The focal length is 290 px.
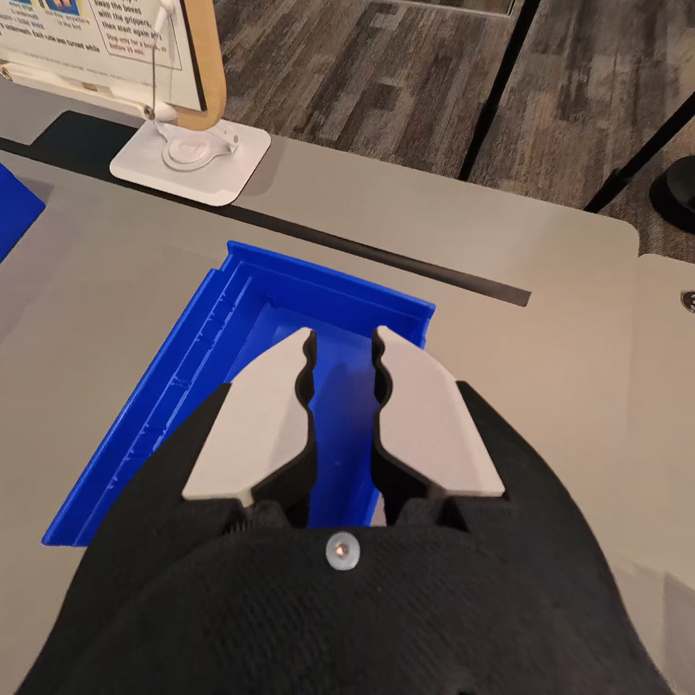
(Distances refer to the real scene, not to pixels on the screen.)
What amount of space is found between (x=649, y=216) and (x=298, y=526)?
1830 millimetres

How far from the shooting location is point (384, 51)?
1.719 meters

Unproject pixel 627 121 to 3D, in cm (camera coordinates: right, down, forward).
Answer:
(139.2, -112.2, 144.8)

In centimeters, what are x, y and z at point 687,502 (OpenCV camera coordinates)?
(37.0, 16.9, 31.8)

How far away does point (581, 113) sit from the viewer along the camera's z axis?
1.479 metres

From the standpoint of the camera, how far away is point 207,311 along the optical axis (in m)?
0.288

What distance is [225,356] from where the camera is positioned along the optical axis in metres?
0.333

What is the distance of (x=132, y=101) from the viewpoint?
29.8 cm

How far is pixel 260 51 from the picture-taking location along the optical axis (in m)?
1.768

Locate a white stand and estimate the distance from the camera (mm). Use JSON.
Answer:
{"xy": [192, 165], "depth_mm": 454}

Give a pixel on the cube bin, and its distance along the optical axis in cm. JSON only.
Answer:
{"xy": [15, 210], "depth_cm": 41.2}

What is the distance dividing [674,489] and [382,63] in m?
2.254

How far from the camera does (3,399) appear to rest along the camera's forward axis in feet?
1.148

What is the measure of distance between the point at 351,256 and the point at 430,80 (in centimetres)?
186.7

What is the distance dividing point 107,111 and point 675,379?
0.961 metres

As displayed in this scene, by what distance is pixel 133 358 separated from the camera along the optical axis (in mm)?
363

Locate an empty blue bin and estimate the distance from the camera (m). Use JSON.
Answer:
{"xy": [180, 379], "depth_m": 0.279}

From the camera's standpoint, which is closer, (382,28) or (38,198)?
(38,198)

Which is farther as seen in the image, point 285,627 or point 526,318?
point 526,318

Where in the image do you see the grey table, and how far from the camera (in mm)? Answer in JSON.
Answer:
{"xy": [489, 263], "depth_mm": 390}

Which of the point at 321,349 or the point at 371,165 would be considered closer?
the point at 321,349
